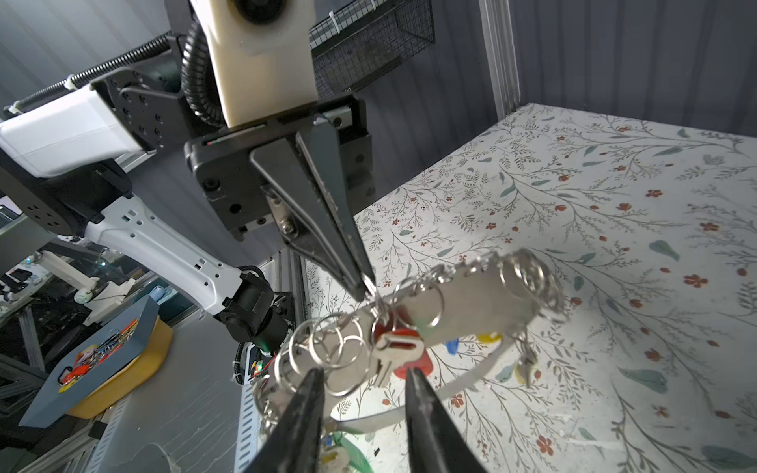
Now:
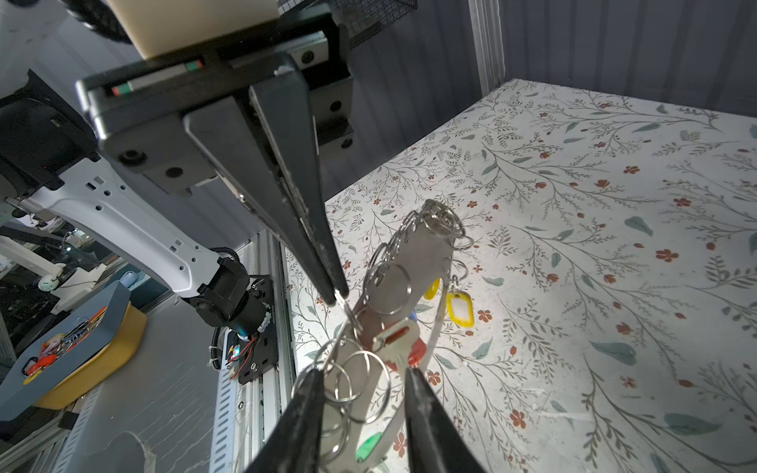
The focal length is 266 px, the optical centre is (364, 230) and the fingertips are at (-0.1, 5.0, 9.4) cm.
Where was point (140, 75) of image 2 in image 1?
[226, 134]
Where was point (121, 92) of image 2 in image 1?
[212, 143]
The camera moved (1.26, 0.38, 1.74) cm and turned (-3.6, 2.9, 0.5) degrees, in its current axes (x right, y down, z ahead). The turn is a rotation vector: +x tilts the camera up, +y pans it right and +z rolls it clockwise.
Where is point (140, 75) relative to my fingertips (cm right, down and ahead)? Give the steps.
In image 1: (226, 134)
Lens distortion: small
Corrected for the turn = (226, 134) rotated by (3.6, -2.9, -0.5) degrees = (204, 113)
Shift in x = 204 - 140 = 64 px
Pixels from centre = 204 - 364 = -160 px
Depth = (focal length × move right - pixels from centre × move ahead) / shift = (266 × 1.26 - (-160) × 1.74) / 64 = (335.16 - (-278.4)) / 64 = 613.56 / 64 = 9.6 cm
Right of the camera ≈ -8.1 cm
Down from the camera ≈ -5.3 cm
Offset = (right, down, depth) - fingertips = (-8.1, -5.3, 9.6) - (-0.1, 5.0, 9.4) = (-8.0, -10.3, 0.2) cm
If I closed now, would that point be between the fingertips? no
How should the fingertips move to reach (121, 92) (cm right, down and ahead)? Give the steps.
In image 1: (212, 143)
Lens distortion: small
Corrected for the turn = (212, 143) rotated by (3.6, -2.9, -0.5) degrees = (189, 122)
Shift in x = 189 - 121 = 68 px
Pixels from centre = 189 - 364 = -175 px
Depth = (focal length × move right - pixels from centre × move ahead) / shift = (266 × 1.26 - (-175) × 1.74) / 68 = (335.16 - (-304.5)) / 68 = 639.66 / 68 = 9.4 cm
Right of the camera ≈ -8.6 cm
Down from the camera ≈ -4.6 cm
Offset = (right, down, depth) - fingertips = (-8.6, -4.6, 9.4) - (-0.1, 5.0, 9.4) = (-8.5, -9.6, 0.0) cm
If I closed now, would that point be between the fingertips? no
